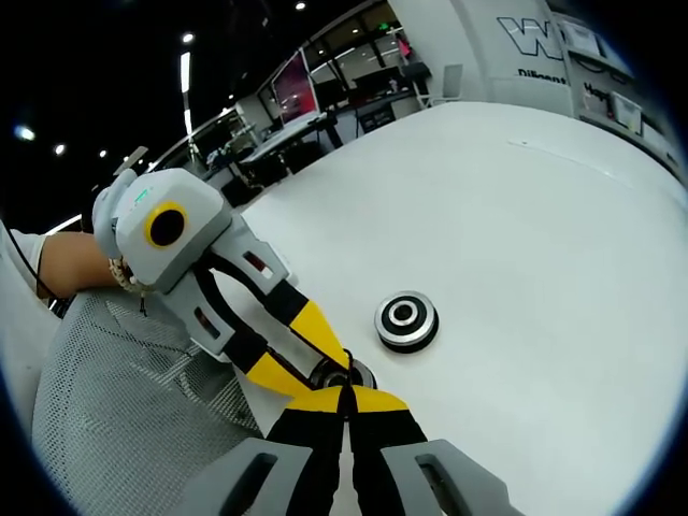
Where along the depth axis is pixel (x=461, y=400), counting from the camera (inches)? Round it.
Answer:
around 4 inches
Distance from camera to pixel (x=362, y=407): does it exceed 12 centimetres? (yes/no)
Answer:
no
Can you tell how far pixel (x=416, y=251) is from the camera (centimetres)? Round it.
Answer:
around 21 centimetres
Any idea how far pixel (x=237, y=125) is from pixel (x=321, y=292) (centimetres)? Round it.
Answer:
around 484 centimetres
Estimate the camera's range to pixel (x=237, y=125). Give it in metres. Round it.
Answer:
around 3.40 metres
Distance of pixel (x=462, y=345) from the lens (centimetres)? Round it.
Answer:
around 13 centimetres
